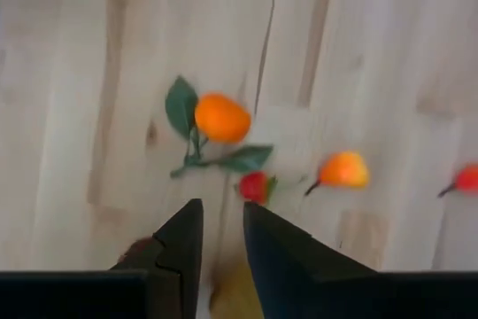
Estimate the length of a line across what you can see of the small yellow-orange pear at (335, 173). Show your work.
Actual size ≈ 2.7 cm
Edges: (332, 153), (337, 186)
Apparent size = √((337 - 332)² + (186 - 153)²) = 33 px
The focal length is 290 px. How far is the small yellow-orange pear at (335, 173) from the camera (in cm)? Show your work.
Distance from the camera = focal length × actual size / apparent size = 290 × 2.7 / 33 = 23.7 cm
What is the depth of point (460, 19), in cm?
23.1
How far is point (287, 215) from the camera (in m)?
0.245
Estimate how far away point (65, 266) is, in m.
0.251
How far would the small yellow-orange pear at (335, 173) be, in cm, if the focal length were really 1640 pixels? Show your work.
Distance from the camera = focal length × actual size / apparent size = 1640 × 2.7 / 33 = 134.2 cm
